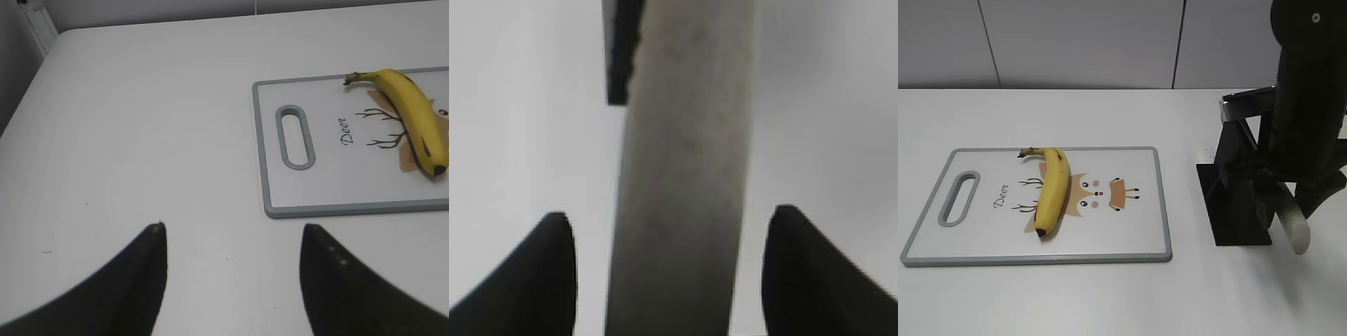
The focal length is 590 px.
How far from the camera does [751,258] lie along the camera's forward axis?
0.280 meters

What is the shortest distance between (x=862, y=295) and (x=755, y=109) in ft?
0.503

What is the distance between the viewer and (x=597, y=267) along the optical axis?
0.896 feet

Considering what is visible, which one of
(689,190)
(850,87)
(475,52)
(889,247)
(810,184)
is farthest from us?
(889,247)

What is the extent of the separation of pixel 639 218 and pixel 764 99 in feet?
0.505

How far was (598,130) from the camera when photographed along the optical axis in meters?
0.233

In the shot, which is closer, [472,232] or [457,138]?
[457,138]

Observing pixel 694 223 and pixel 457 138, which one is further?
pixel 457 138

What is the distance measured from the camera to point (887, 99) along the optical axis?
24.0 centimetres

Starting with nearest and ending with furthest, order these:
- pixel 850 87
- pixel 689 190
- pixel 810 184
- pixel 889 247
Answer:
pixel 689 190 < pixel 850 87 < pixel 810 184 < pixel 889 247

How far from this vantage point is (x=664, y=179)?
86mm

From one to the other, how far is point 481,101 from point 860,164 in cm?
15.8

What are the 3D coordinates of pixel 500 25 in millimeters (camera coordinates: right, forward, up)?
(-60, 206, 50)

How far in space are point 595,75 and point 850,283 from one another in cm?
15.0

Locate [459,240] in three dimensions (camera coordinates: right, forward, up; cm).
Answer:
(-9.0, 25.5, -3.0)

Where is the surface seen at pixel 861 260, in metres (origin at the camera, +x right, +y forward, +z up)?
(0.091, 0.290, -0.045)

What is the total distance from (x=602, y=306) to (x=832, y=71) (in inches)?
6.01

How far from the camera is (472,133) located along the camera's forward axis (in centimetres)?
22.7

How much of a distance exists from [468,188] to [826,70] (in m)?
0.150

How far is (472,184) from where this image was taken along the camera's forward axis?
0.240 meters

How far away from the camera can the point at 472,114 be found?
22.3 centimetres

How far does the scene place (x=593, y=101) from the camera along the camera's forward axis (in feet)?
0.741

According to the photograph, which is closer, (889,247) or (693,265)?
(693,265)
